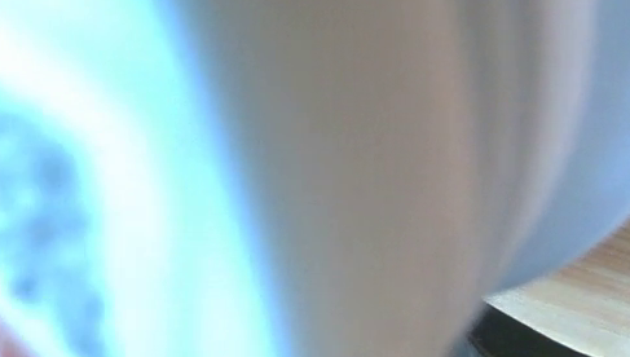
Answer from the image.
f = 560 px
**Measure how far the surface at x=604, y=243 and the surface at x=615, y=285 are from each other. Roughly is fine.**
1 cm

**Please report the distance between the lens and the surface at x=604, y=243. Roughly is fine.**
11 cm

**What's the range from the camera to the surface at x=599, y=299? Roughly is fine.**
12 cm

**Looking at this photo, what's the depth of the surface at x=615, y=285? Roughly is fine.**
12 cm

**How far does the surface at x=611, y=274 lie from the point of view of this shot? Roughly is fine.**
12 cm

